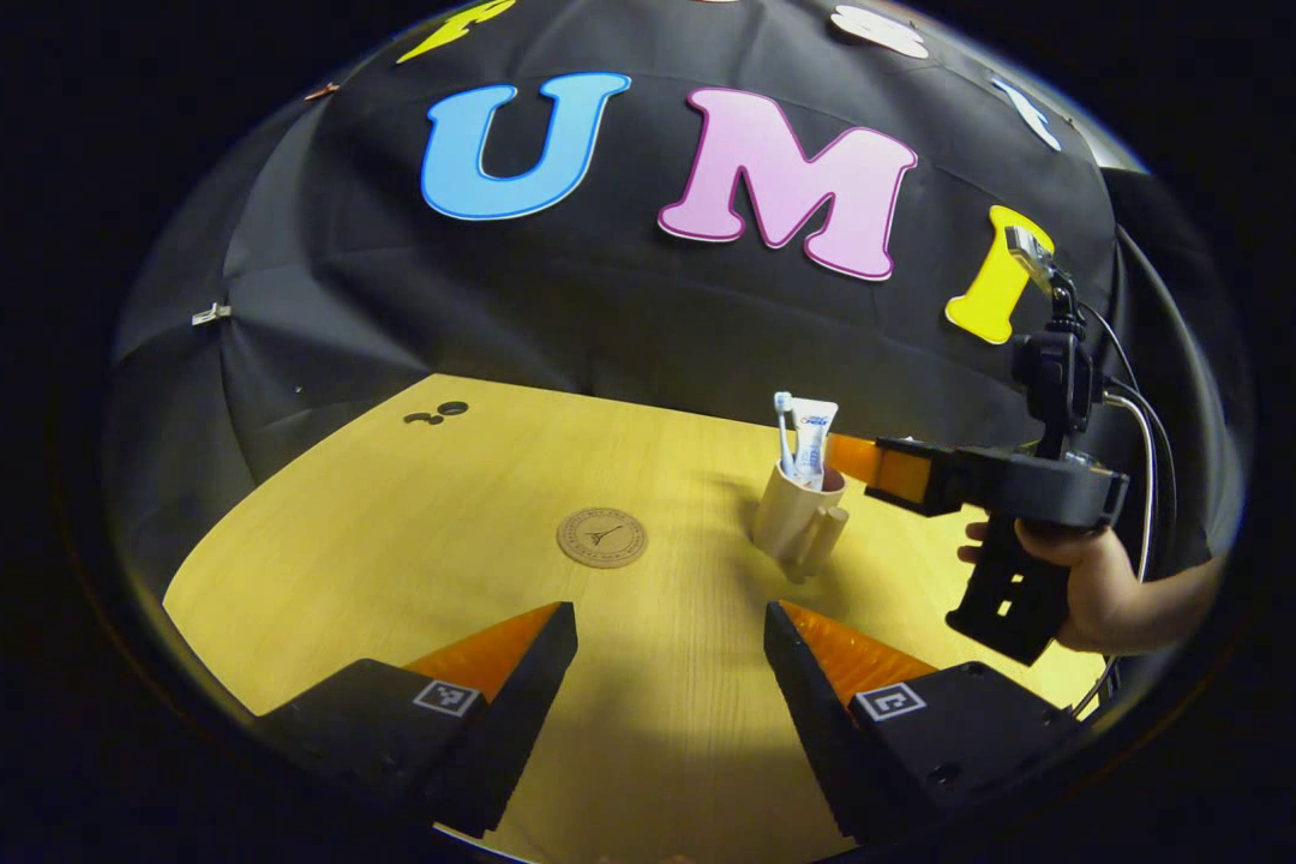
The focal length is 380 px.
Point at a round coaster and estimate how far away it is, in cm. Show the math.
Location: (599, 532)
Edges: (557, 537), (646, 537)
Size in pixels = 646 − 557 = 89 px
Actual size ≈ 9.2 cm
Depth = focal length × actual size ÷ size in pixels = 380 × 9.2 ÷ 89 = 39.3 cm
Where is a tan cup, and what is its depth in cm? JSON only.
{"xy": [797, 526], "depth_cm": 36.3}
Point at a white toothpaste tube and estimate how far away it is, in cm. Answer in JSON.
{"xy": [813, 412], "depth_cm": 38.2}
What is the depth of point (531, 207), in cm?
43.8
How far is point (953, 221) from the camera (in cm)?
39.4
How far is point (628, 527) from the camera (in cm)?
39.9
